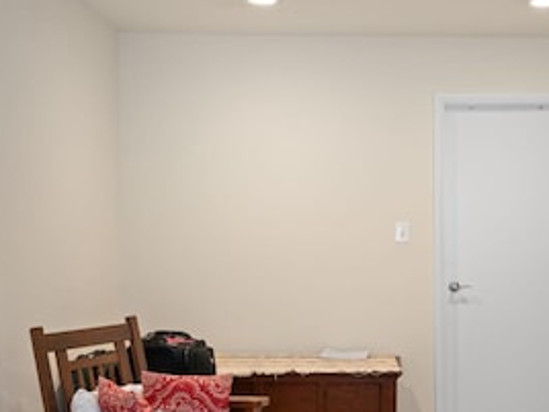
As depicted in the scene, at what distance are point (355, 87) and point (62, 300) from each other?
2058 millimetres

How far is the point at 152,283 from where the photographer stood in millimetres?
5140

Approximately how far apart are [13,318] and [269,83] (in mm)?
2135

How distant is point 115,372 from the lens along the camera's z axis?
3.76 metres

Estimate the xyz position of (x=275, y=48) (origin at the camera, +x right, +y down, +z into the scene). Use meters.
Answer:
(0.02, -0.93, 5.09)

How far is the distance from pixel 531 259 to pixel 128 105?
2591 millimetres

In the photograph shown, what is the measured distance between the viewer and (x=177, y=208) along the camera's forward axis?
202 inches

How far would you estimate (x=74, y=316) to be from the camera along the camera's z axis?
14.5ft

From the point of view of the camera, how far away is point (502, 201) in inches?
199

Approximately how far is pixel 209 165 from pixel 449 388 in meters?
1.98

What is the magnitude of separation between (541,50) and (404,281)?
63.8 inches

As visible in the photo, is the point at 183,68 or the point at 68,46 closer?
the point at 68,46

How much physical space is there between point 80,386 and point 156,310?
65.3 inches

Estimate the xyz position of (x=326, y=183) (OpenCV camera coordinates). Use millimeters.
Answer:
(317, -133, 5059)

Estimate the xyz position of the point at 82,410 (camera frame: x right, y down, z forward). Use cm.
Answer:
(-68, 74, 316)

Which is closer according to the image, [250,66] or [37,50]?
[37,50]

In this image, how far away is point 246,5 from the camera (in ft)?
14.5

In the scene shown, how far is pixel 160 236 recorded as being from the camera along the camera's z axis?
5132mm

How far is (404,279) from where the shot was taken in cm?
499

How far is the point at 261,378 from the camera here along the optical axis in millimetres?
4579
